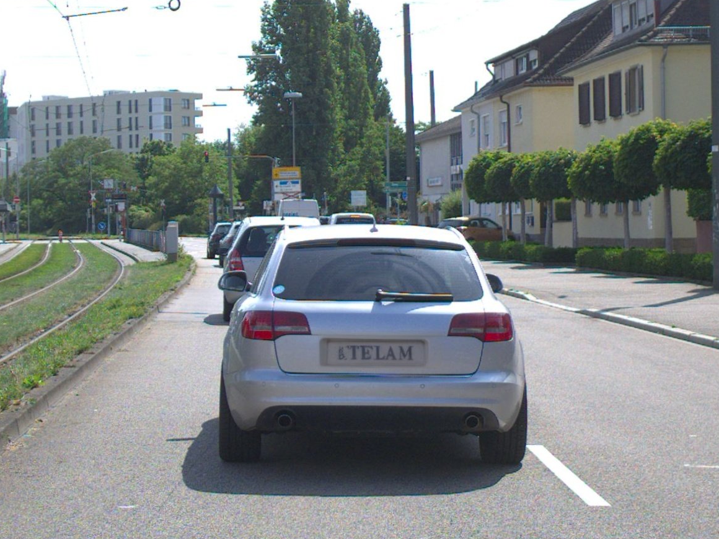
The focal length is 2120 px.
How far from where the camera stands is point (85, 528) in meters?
10.3

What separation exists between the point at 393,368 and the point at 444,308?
0.46 meters

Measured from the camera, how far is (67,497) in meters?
11.4

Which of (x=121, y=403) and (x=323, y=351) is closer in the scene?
(x=323, y=351)

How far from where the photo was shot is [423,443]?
1200 cm

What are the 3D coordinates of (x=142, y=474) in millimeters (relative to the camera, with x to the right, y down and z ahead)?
(-1278, 1196, 12475)

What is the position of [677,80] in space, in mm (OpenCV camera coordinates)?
(9661, -5713, 64786)

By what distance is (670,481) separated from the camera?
40.6 ft

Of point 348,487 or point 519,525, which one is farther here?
point 348,487

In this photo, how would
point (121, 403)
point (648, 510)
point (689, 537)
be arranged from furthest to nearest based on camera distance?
point (121, 403) → point (648, 510) → point (689, 537)

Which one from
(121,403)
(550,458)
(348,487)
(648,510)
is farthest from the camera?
(121,403)

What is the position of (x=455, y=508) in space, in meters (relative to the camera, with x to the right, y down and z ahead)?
(0.50, 1.24, 11.10)

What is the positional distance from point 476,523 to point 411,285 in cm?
174

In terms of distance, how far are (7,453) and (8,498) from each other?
1786 mm

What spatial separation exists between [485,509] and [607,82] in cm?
6383

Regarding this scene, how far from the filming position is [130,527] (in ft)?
33.9

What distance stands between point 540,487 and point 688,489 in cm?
83

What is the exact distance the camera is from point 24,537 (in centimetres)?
999

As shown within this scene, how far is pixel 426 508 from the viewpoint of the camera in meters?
11.1

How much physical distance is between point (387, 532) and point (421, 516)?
0.67m

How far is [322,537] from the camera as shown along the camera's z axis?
32.7 ft

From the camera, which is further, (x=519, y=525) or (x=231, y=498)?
(x=231, y=498)

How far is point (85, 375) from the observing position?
18434mm
